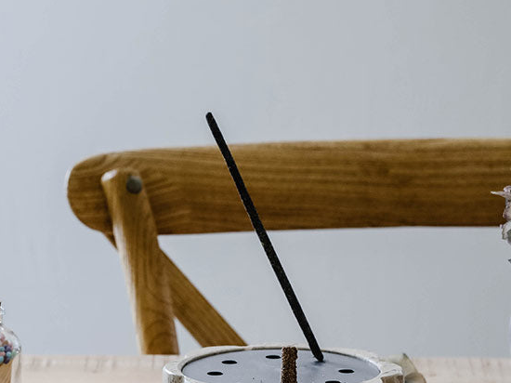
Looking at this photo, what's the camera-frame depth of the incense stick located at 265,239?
1.131 m.
